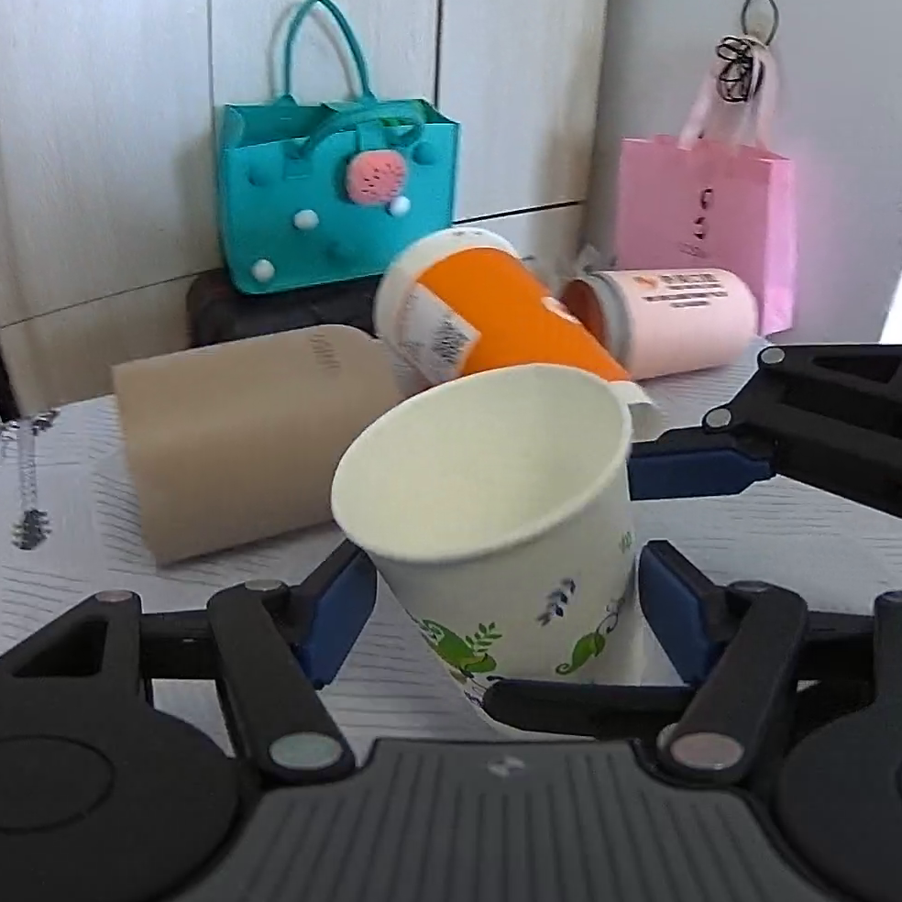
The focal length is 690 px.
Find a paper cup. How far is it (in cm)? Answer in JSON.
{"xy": [485, 495], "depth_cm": 15.2}
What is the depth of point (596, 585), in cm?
12.8
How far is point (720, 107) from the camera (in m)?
0.901
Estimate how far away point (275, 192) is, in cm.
70.8
